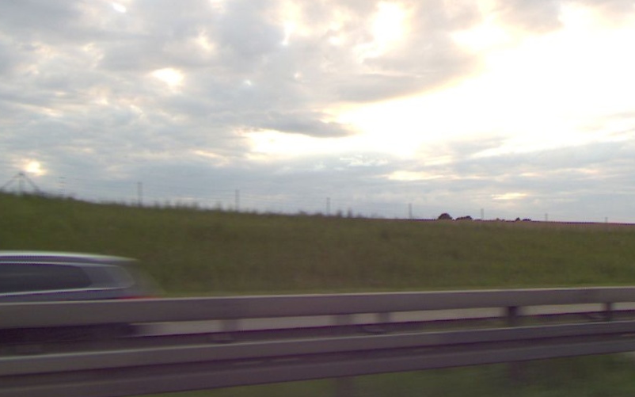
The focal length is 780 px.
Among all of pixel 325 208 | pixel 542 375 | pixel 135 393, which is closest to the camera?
pixel 135 393

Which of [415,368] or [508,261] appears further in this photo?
[508,261]

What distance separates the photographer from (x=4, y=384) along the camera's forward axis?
202 inches

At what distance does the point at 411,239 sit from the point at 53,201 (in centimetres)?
1546

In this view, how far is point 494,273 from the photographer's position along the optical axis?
31.6 m

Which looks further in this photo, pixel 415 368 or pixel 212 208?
pixel 212 208

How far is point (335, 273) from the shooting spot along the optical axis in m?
11.8

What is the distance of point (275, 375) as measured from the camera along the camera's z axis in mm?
5993

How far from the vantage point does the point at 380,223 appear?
129 ft

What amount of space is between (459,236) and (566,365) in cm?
2933

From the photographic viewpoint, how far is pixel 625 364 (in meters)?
8.53

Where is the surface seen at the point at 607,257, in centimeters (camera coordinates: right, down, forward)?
(1445, 284, 3798)

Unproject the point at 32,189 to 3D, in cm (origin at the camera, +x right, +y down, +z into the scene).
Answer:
(-1181, -31, 3313)

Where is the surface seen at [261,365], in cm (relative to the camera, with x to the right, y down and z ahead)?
(-43, 124, 599)

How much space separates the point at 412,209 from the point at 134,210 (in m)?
15.6

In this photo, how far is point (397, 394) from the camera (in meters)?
6.95

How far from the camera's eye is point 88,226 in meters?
28.5

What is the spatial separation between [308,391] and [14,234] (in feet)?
70.9

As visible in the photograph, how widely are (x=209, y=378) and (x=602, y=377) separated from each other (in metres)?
4.28

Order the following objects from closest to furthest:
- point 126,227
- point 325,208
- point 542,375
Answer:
point 542,375 → point 126,227 → point 325,208

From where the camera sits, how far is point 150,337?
10.2 meters

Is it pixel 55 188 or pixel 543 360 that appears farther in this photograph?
pixel 55 188

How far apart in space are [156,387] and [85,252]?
66.7 ft
